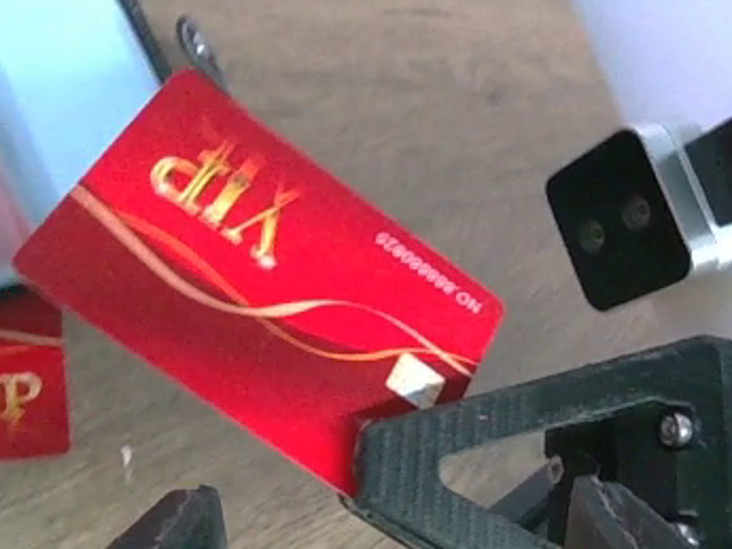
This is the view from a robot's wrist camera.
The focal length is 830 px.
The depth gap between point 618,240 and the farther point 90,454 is 44 mm.
